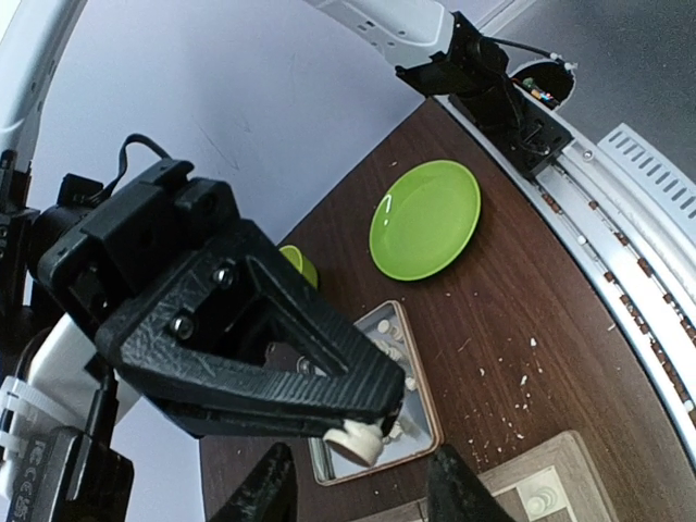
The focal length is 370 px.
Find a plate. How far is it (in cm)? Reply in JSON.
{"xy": [426, 216], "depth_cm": 41.4}
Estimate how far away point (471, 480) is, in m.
0.071
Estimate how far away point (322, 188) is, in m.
0.665
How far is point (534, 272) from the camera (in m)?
0.305
